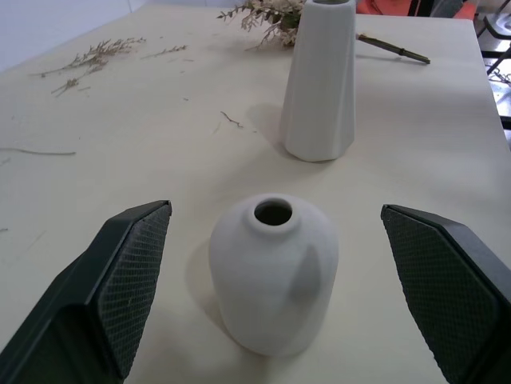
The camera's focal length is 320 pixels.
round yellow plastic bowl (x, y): Not in view.
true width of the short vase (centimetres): 6.0
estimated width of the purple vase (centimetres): No purple vase visible.
